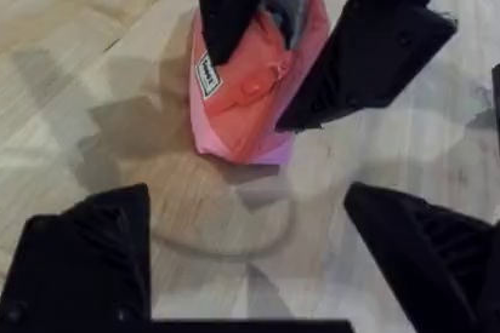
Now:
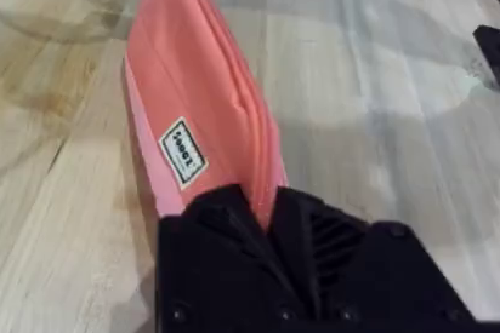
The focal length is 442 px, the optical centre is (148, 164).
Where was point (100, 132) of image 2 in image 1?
[146, 42]
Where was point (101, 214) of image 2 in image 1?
[130, 89]
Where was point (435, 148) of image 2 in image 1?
[411, 133]
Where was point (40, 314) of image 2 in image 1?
[72, 127]
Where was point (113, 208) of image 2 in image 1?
[141, 88]
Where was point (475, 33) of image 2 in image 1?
[493, 69]
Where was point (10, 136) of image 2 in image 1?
[82, 25]
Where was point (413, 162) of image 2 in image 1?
[387, 136]
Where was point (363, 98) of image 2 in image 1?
hidden
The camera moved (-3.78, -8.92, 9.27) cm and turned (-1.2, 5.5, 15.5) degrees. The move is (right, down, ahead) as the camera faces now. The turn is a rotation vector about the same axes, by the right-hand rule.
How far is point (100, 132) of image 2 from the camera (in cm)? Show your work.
In image 1: (146, 42)
Lens distortion: small
Corrected for the turn = (146, 42) rotated by (1.2, -5.5, -15.5) degrees = (69, 42)
Parallax in y = 42 - 132 = -90 px
Pixels from centre = 42 - 164 = -122 px
Depth = (focal length × move down - pixels from centre × move ahead) / parallax = (442 × (-8.92) - (-122) × 9.27) / (-90) = (-3942.64 - (-1130.94)) / (-90) = -2811.7 / (-90) = 31.2 cm
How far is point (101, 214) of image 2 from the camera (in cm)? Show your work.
In image 1: (130, 89)
Lens distortion: small
Corrected for the turn = (130, 89) rotated by (1.2, -5.5, -15.5) degrees = (67, 92)
Parallax in y = 92 - 214 = -122 px
Pixels from centre = 92 - 164 = -72 px
Depth = (focal length × move down - pixels from centre × move ahead) / parallax = (442 × (-8.92) - (-72) × 9.27) / (-122) = (-3942.64 - (-667.44)) / (-122) = -3275.2 / (-122) = 26.8 cm
